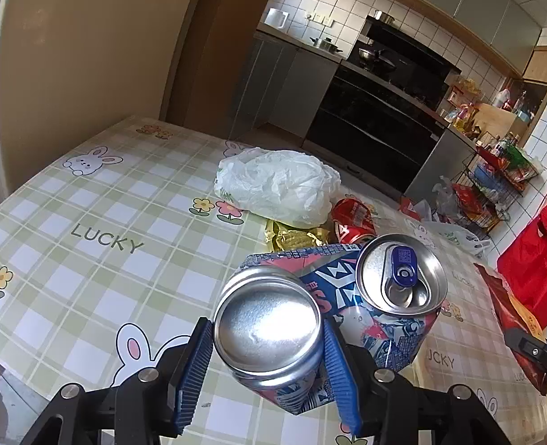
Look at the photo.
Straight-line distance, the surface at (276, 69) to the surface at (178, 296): 168.9 cm.
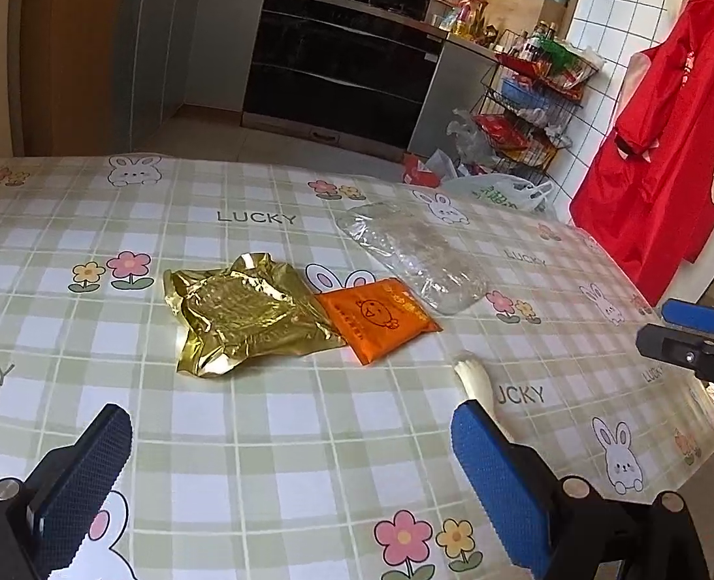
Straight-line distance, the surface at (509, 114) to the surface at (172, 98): 152.4 cm.
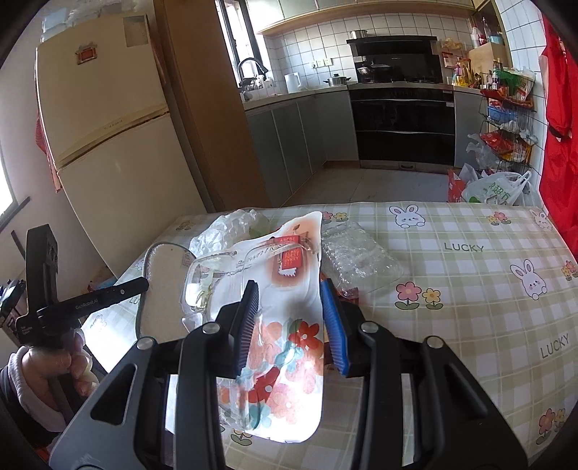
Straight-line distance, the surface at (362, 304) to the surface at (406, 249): 14.8 cm.
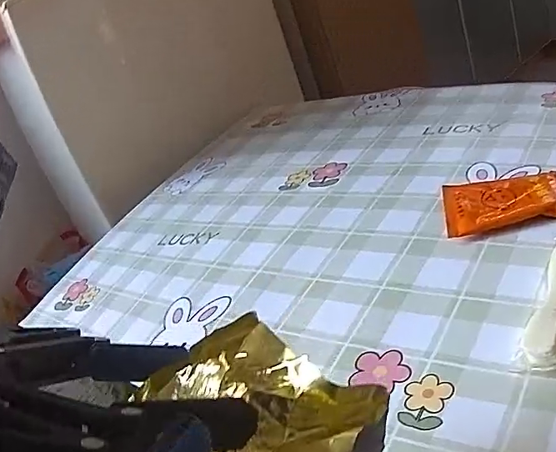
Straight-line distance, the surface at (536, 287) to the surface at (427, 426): 13.3 cm.
